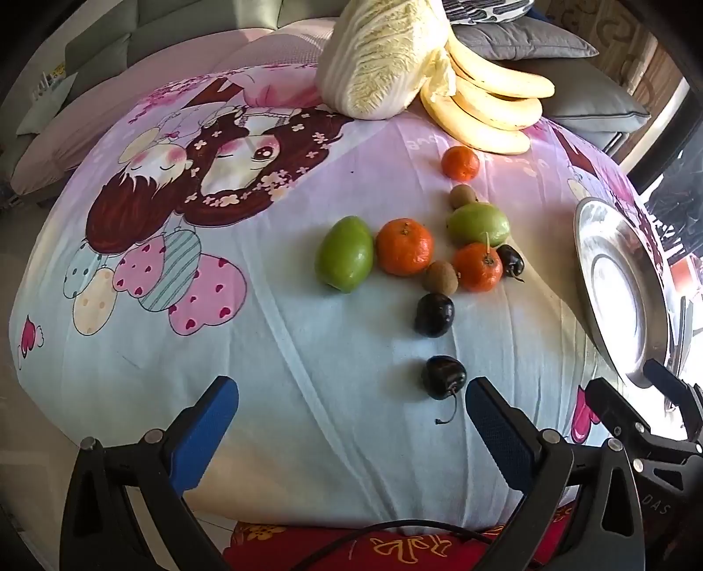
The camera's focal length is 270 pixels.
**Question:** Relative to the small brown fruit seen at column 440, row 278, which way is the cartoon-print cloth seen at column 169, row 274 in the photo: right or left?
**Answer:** left

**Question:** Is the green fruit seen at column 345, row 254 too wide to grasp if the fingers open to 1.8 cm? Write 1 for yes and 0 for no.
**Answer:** 1

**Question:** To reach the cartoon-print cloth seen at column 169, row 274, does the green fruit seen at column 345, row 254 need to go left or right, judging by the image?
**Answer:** left

